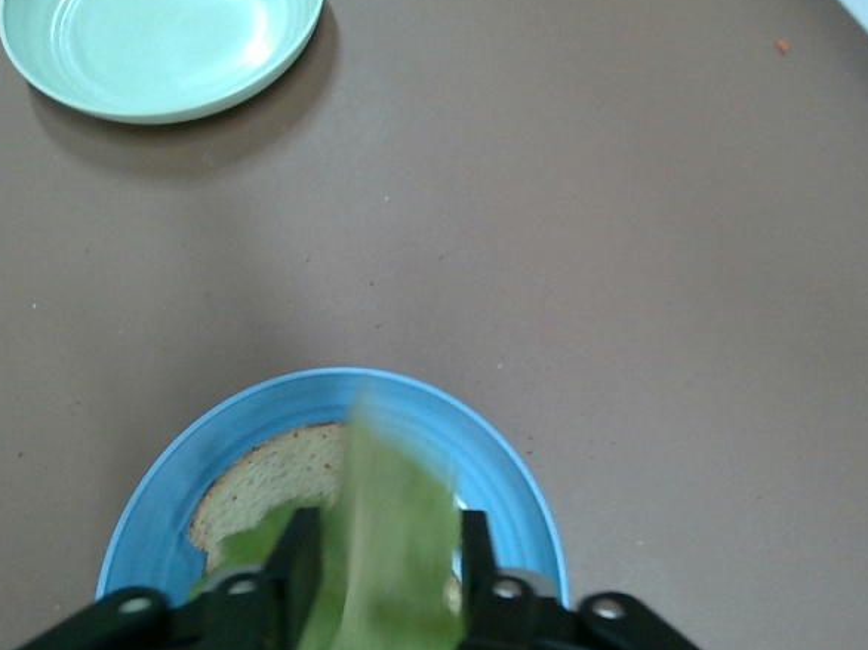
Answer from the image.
If the photo were flipped horizontally, which side would the bread at (x=271, y=474) be on, right or left?
Right.
Because of the bread at (x=271, y=474), which side of the frame is the safe lane, right or left?
Right.
